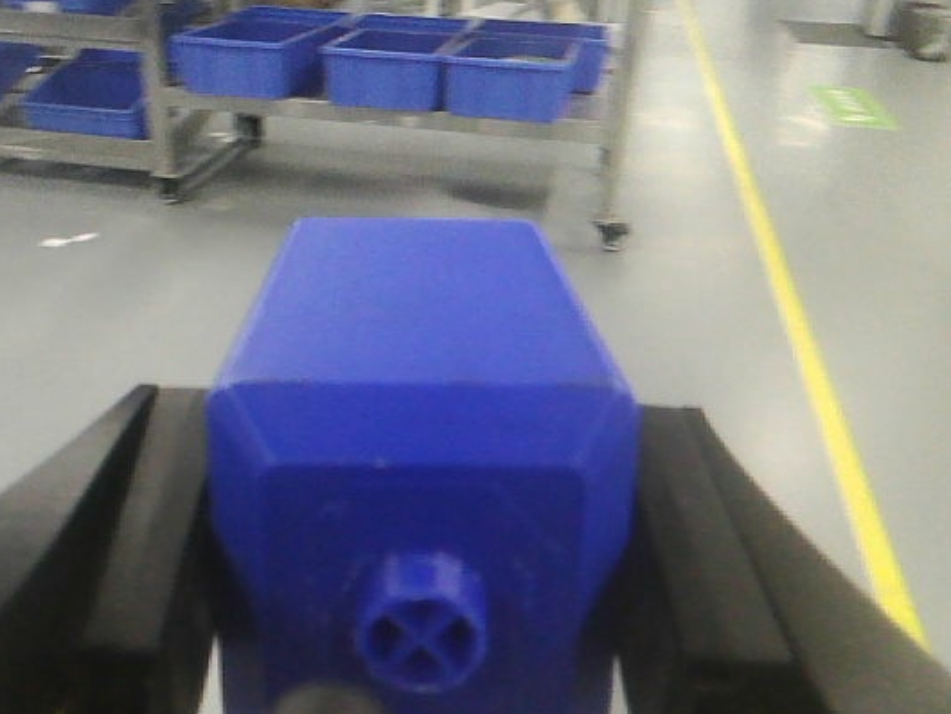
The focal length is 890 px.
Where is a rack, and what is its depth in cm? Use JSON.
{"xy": [599, 119], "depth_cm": 253.6}
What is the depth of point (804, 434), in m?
1.813
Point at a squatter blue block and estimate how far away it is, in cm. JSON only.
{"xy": [423, 410], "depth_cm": 8.8}
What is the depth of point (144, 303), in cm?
218.1
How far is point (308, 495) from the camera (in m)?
0.083
